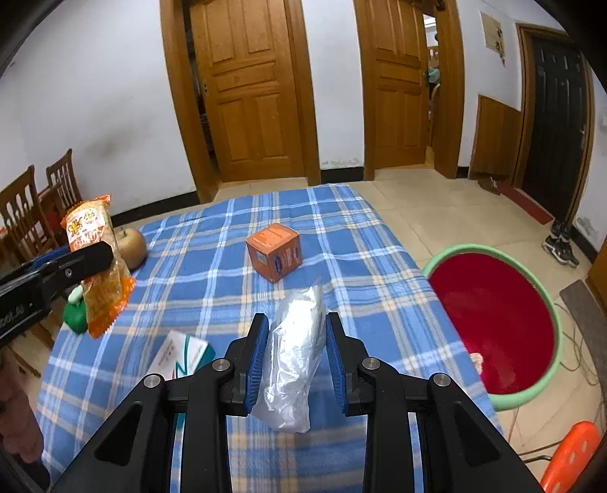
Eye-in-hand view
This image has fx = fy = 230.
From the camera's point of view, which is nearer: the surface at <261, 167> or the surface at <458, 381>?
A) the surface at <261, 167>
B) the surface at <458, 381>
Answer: B)
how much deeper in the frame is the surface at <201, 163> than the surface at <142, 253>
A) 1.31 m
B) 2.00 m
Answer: A)
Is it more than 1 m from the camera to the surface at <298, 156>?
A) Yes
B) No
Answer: A)
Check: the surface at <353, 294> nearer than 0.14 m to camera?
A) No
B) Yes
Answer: A)
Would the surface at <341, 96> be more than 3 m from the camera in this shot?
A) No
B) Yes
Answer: A)
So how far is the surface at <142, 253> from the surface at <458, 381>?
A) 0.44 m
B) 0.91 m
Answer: A)
